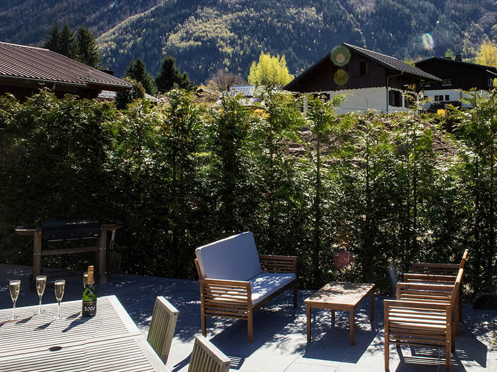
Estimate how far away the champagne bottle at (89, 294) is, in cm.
402.3
